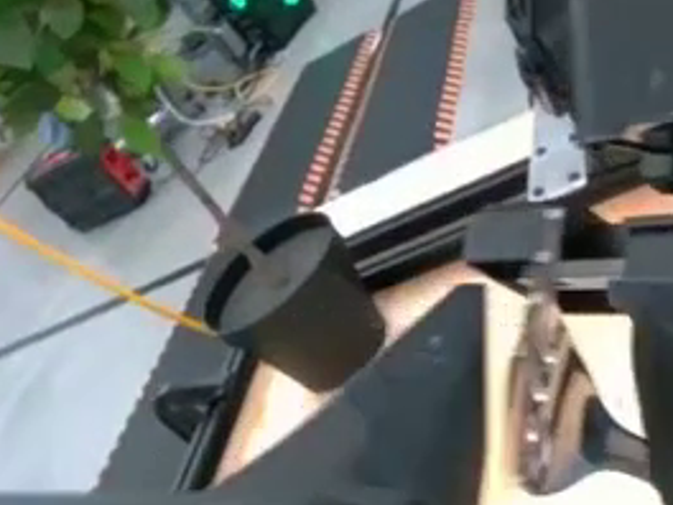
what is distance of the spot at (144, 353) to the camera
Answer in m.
3.11 meters
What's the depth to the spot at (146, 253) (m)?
3.81 meters
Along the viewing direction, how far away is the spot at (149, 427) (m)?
2.68 meters
